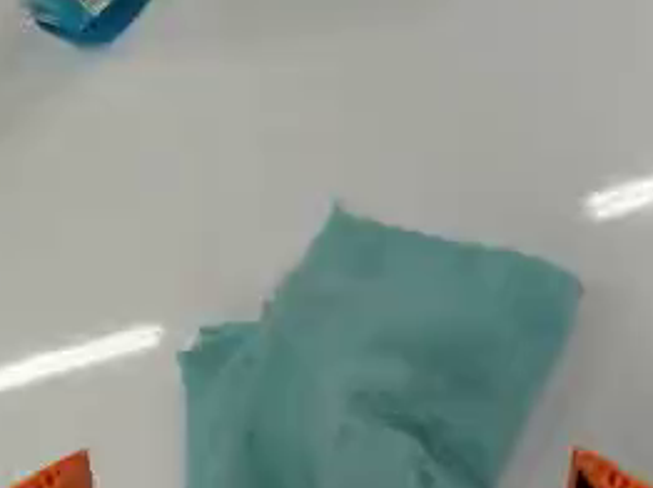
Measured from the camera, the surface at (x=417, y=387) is 0.259m away.
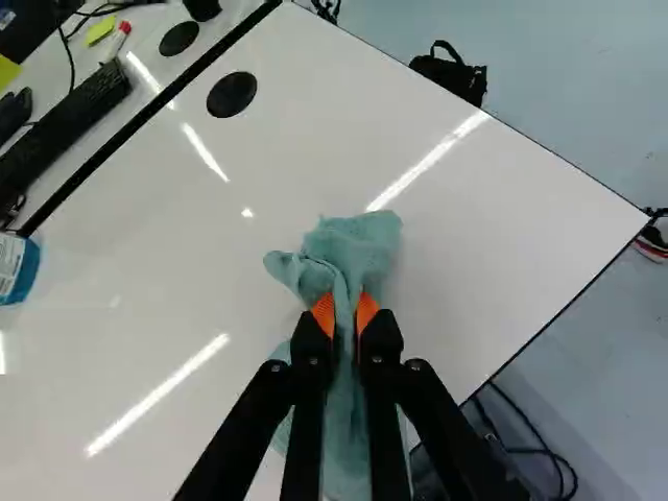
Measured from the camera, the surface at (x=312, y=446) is 0.090m away.
